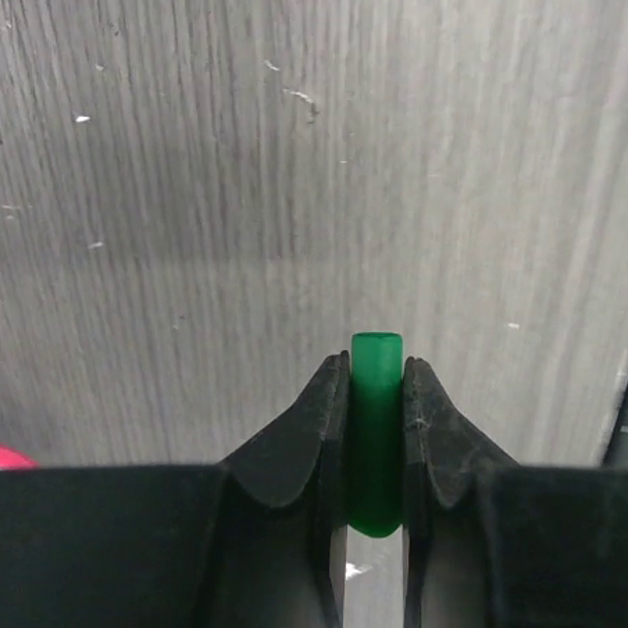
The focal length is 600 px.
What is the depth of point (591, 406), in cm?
22.5
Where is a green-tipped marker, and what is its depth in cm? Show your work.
Location: (377, 346)
Opposite edges: (373, 537), (376, 332)
Span in pixels = √((376 - 373)² + (537 - 332)²) = 205 px
Physical span ≈ 4.1 cm
Depth = focal length · physical span / span in pixels = 600 · 4.1 / 205 = 12.0 cm
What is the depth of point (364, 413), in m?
0.12
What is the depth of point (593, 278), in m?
0.20
